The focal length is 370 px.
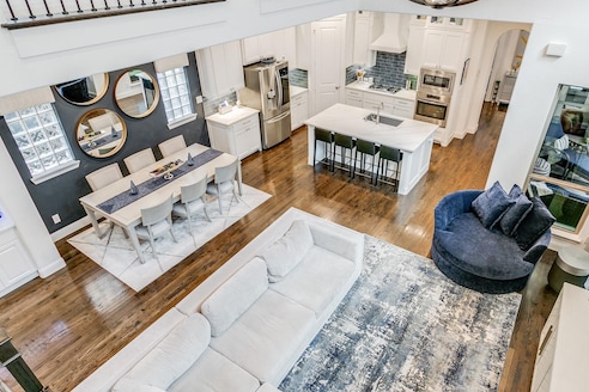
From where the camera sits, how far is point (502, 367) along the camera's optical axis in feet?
11.8

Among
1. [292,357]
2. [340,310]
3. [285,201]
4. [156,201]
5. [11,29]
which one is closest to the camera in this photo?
[11,29]

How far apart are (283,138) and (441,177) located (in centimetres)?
346

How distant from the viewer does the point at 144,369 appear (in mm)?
3020

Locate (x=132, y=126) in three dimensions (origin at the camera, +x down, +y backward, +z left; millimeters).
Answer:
(-1140, -6161, 2615)

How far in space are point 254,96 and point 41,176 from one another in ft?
12.5

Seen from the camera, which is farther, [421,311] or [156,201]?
[156,201]

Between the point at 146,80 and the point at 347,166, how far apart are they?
3.83 meters

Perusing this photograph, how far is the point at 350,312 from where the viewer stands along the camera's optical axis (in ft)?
13.9

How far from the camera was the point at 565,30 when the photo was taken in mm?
3912

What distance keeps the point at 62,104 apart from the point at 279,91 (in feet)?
12.5

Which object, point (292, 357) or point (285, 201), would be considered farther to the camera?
point (285, 201)

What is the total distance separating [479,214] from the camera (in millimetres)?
4850

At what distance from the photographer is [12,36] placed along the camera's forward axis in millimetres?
2494

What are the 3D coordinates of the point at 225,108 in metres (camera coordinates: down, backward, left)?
(-1.72, -7.29, 1.32)

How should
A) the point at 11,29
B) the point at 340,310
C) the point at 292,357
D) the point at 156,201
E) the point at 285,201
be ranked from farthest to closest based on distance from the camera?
1. the point at 285,201
2. the point at 156,201
3. the point at 340,310
4. the point at 292,357
5. the point at 11,29

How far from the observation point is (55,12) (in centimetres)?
277

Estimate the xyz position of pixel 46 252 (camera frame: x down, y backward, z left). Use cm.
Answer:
(73, -497, 319)

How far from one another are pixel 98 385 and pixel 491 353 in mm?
3618

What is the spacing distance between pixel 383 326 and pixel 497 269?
1509 mm

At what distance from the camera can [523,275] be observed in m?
4.13

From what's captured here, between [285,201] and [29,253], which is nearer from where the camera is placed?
[29,253]

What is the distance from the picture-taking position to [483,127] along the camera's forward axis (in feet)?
28.4
